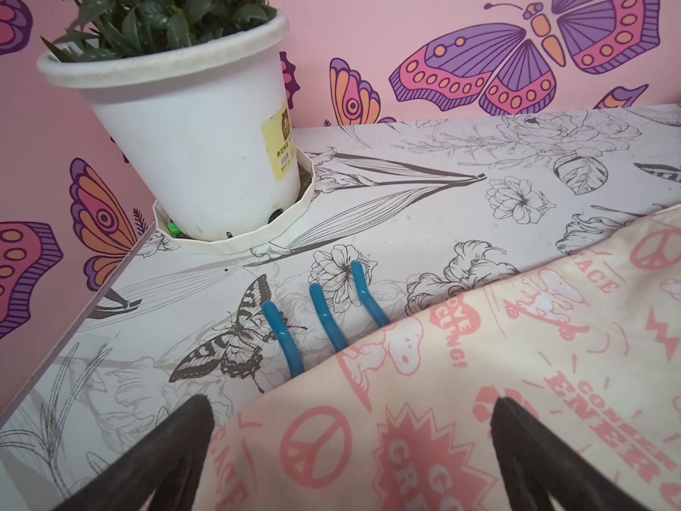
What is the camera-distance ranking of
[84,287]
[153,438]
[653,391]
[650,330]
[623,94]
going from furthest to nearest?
[623,94]
[84,287]
[650,330]
[653,391]
[153,438]

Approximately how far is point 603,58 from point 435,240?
0.334m

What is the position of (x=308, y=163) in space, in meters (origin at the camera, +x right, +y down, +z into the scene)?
(-0.035, -0.097, 0.321)

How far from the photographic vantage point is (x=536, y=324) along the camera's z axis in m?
0.171

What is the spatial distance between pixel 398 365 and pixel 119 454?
16.6cm

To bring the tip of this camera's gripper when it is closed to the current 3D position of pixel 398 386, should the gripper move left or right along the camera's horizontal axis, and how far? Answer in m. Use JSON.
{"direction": "right", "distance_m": 0.026}

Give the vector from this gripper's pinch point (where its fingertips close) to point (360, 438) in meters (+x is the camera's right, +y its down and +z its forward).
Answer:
(0.004, 0.028, 0.034)

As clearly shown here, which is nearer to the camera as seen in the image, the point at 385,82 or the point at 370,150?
the point at 370,150

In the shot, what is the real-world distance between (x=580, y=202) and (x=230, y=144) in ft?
0.981

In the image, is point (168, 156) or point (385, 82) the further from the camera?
point (385, 82)

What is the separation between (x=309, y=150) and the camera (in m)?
0.375

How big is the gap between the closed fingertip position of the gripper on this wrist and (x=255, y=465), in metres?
0.061

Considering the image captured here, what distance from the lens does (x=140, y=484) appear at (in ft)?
0.215

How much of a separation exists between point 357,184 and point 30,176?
29.8 cm

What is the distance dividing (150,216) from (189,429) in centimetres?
38.5

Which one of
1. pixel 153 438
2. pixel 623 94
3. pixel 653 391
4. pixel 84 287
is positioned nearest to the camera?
pixel 153 438

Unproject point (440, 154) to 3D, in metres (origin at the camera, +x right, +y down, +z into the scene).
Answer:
(0.118, -0.112, 0.328)

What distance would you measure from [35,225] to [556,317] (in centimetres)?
42.6

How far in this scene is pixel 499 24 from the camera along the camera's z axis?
0.326m

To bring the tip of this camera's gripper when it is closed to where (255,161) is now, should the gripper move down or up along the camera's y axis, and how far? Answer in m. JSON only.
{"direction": "up", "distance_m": 0.118}

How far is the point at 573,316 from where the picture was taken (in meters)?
0.173

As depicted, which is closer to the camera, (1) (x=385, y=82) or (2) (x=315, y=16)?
(2) (x=315, y=16)

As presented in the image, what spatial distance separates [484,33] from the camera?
1.096ft

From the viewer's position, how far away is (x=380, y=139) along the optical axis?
370mm

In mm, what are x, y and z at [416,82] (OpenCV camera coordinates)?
(105, -222, 382)

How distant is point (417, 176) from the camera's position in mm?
307

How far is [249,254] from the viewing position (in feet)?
0.862
